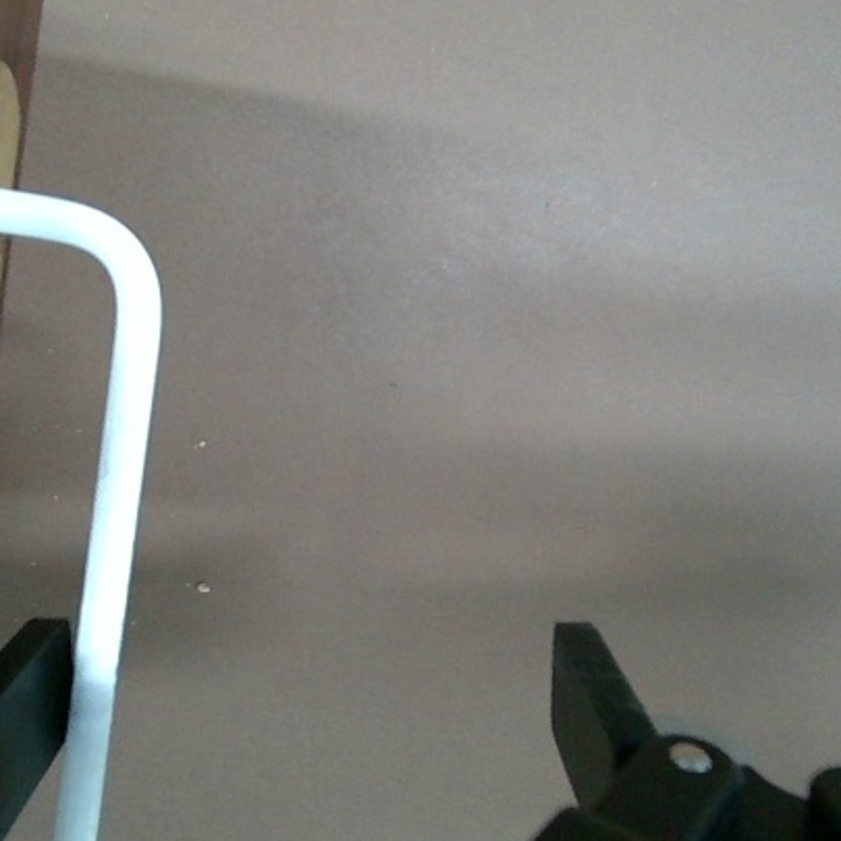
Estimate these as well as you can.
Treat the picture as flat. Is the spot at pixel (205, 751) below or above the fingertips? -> Below.
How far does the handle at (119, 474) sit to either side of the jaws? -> 1.1 in left.
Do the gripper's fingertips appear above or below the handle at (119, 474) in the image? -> Below.
